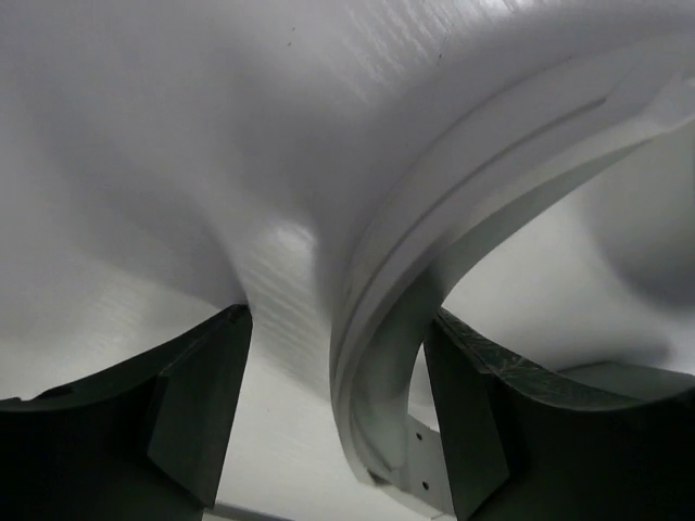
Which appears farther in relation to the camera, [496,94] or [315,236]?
[315,236]

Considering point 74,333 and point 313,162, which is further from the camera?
point 74,333

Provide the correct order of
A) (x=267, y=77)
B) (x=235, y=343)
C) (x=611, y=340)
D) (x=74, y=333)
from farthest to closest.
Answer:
(x=611, y=340) > (x=74, y=333) > (x=235, y=343) > (x=267, y=77)

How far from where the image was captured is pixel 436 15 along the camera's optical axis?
10.0cm

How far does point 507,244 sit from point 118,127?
124 millimetres

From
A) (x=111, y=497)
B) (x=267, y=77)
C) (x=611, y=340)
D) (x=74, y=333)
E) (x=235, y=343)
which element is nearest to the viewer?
(x=111, y=497)

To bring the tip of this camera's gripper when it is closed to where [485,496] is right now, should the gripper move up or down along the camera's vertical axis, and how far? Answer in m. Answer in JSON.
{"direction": "down", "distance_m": 0.027}

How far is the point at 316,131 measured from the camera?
114 mm

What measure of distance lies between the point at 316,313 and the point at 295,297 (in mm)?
11

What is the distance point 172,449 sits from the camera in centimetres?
8.4

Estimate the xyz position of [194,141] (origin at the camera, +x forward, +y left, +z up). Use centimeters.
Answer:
(11.2, 4.1, 3.3)

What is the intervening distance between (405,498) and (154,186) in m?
0.138

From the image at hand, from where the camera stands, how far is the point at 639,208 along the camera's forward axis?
0.145 m

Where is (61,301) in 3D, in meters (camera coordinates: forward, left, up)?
(0.139, 0.096, -0.011)

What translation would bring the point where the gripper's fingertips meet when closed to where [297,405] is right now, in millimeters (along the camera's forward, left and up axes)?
(42, 18, -46)

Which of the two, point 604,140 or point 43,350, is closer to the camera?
point 604,140

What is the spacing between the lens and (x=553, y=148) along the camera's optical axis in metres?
0.077

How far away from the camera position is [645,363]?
207mm

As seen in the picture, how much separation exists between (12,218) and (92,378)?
2.65 inches

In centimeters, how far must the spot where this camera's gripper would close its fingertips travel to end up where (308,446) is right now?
10.1

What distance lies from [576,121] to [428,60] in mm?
44

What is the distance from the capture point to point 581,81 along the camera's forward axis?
84 mm

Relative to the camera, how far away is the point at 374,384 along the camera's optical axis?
120 mm

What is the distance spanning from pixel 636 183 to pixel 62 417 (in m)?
0.163

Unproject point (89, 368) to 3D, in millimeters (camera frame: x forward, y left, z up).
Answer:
(161, 100, -39)

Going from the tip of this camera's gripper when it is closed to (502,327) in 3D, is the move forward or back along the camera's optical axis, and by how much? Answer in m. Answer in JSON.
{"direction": "forward", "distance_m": 0.026}

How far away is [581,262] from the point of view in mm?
158
